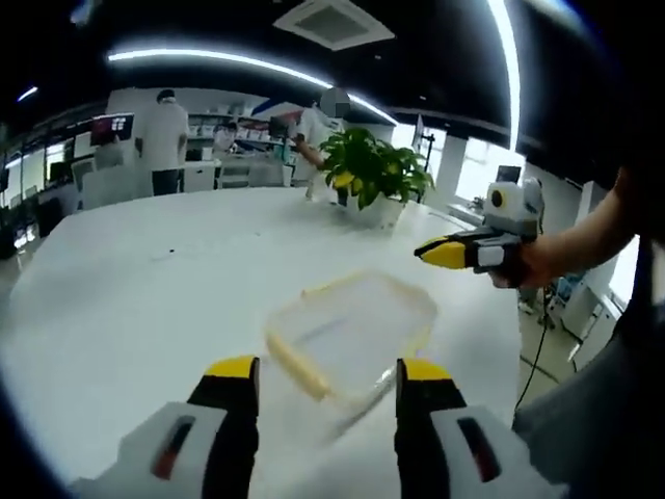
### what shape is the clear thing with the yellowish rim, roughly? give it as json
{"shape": "rounded rectangle"}

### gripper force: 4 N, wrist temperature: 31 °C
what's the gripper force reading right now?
the gripper force is reading 4 N.

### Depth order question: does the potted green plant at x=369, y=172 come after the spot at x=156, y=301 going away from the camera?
Yes

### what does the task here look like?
handling a container with grippers

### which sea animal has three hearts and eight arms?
an octopus has three hearts and eight arms.

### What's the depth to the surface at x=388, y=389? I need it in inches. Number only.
7.7

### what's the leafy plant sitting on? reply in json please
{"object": "leafy plant", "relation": "on", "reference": "white table"}

